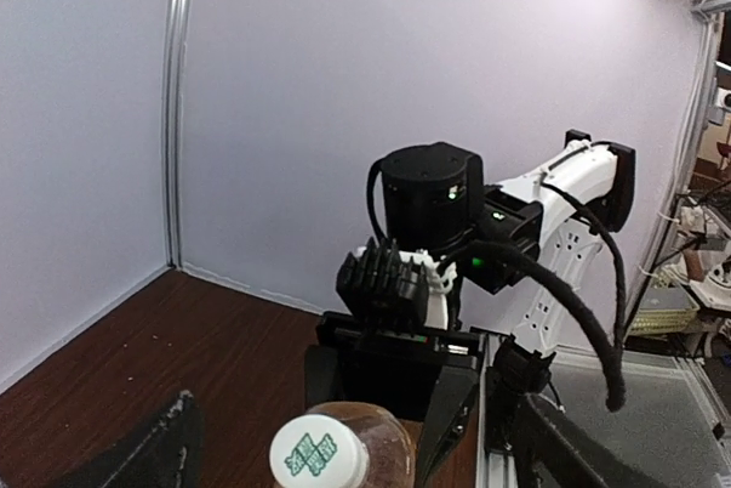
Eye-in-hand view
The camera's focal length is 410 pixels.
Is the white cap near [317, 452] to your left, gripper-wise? yes
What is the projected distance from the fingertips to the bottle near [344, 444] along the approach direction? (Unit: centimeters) approximately 0.7 cm
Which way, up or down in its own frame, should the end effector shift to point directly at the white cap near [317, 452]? down
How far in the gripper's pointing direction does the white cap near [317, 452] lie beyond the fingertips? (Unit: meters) approximately 0.006 m
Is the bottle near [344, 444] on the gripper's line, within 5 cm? yes
